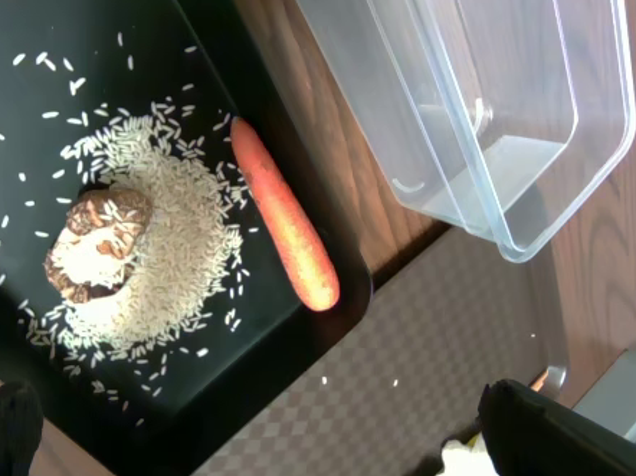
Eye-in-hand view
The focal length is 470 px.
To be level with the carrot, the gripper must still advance 18.6 centimeters.
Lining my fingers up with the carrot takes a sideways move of 2.2 centimeters right.
